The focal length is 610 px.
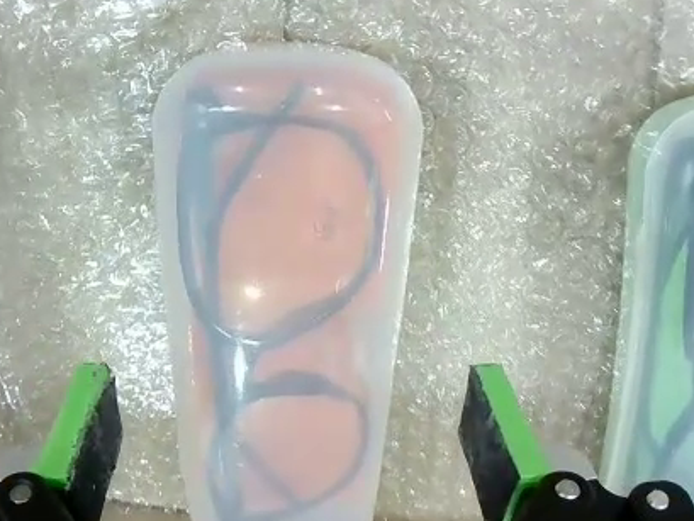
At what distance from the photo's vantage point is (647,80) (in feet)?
0.484

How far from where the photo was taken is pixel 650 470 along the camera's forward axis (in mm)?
171

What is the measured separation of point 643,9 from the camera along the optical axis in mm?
139

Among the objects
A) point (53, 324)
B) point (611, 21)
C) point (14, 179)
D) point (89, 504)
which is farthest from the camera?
point (53, 324)

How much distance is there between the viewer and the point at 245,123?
0.150 m

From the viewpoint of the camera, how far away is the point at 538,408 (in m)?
0.196

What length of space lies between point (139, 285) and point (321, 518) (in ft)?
0.345

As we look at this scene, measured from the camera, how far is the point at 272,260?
166 millimetres

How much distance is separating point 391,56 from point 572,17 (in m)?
0.049

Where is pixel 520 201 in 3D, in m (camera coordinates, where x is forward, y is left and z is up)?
(0.166, -0.048, 0.016)

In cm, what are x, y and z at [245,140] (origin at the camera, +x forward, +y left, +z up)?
(15.2, 2.6, 3.0)

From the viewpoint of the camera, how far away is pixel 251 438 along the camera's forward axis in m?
0.194

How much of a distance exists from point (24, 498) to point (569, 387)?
0.543 feet

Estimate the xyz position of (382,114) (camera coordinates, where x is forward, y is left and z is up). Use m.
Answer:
(0.151, -0.009, 0.037)

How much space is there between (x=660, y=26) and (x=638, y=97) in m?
0.021

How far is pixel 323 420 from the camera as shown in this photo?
19.0 cm

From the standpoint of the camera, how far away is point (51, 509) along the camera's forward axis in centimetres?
8.4

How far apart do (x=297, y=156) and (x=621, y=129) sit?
8.9 centimetres

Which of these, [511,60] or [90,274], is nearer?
[511,60]

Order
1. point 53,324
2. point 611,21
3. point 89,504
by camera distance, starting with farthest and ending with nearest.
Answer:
1. point 53,324
2. point 611,21
3. point 89,504

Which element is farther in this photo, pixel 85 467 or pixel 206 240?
pixel 206 240

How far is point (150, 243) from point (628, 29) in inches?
5.86
